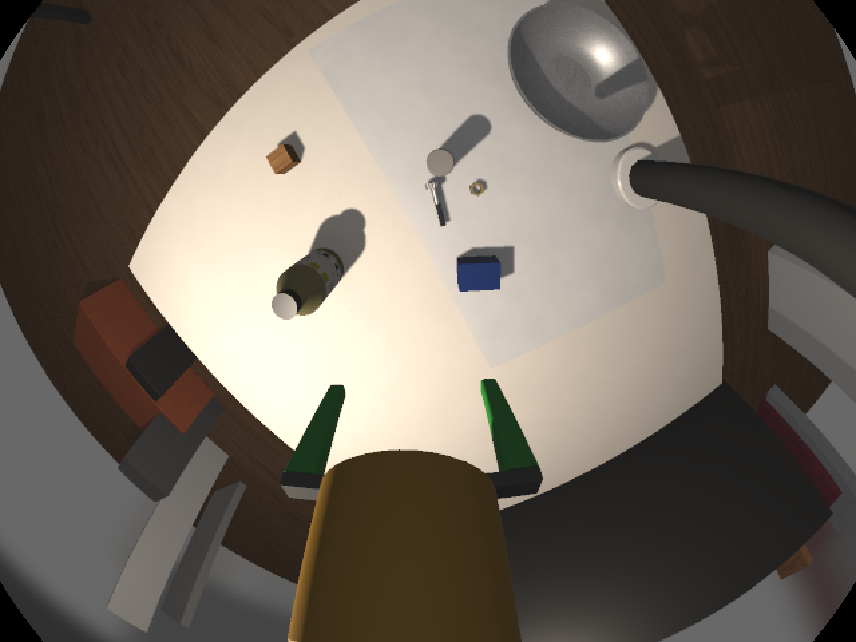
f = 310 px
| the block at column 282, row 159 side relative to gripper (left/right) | left |
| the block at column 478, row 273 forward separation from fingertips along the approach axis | 251 millimetres |
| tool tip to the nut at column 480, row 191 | 298 millimetres |
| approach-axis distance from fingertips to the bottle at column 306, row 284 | 187 millimetres |
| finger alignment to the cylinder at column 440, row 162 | right 23 millimetres; up 104 millimetres |
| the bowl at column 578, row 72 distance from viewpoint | 282 millimetres |
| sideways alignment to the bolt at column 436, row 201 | right 22 millimetres |
